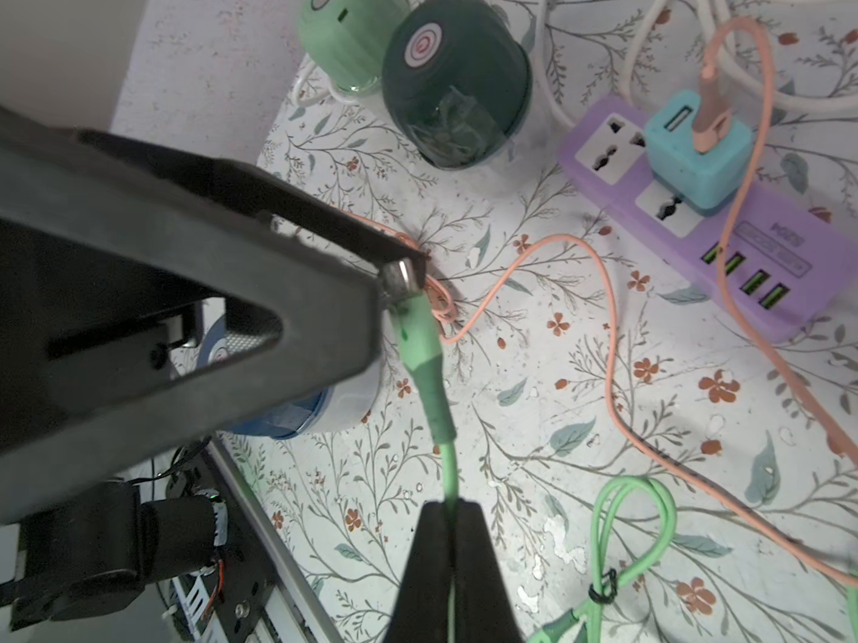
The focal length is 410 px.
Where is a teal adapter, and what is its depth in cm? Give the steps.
Pixel: (701, 178)
Opposite edges: (651, 118), (740, 182)
Apparent span = sqrt((740 - 651)^2 + (182 - 118)^2) = 110 px
Actual span: about 4.9 cm
Depth = focal length * actual span / apparent span = 410 * 4.9 / 110 = 18.3 cm
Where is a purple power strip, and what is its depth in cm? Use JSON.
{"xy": [790, 247], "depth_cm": 18.7}
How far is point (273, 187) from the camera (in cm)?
13.9
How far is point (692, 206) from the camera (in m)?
0.206
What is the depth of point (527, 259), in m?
0.293
